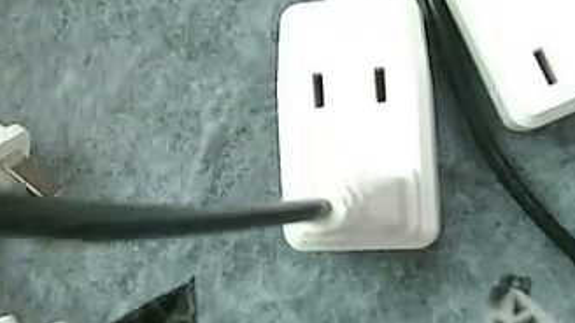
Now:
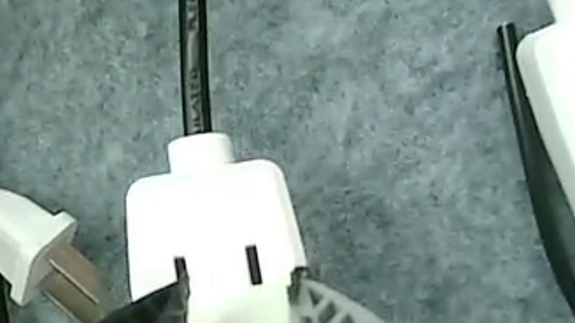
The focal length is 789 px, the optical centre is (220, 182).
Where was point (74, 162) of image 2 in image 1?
[34, 91]
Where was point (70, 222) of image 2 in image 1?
[22, 131]
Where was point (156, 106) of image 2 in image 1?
[103, 31]
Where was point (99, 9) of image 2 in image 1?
out of view
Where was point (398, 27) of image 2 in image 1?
out of view
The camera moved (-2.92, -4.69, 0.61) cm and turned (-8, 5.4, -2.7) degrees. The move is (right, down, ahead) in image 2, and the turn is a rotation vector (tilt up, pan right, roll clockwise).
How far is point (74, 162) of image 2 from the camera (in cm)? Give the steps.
Match in image 1: (34, 91)
Lens distortion: small
Without the rotation = (34, 91) rotated by (8, -5.4, 2.7) degrees = (-46, -39)
Disparity in y = -39 - 162 = -201 px
Pixels from centre = -39 - 182 = -221 px
Depth = (focal length · move down - pixels from centre · move ahead) / disparity = (789 · (-4.69) - (-221) · 0.61) / (-201) = (-3700.41 - (-134.81)) / (-201) = -3565.6 / (-201) = 17.7 cm
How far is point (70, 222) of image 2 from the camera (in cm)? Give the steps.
Match in image 1: (22, 131)
Lens distortion: small
Without the rotation = (22, 131) rotated by (8, -5.4, 2.7) degrees = (-59, 4)
Disparity in y = 4 - 222 = -218 px
Pixels from centre = 4 - 182 = -178 px
Depth = (focal length · move down - pixels from centre · move ahead) / disparity = (789 · (-4.69) - (-178) · 0.61) / (-218) = (-3700.41 - (-108.58)) / (-218) = -3591.83 / (-218) = 16.5 cm
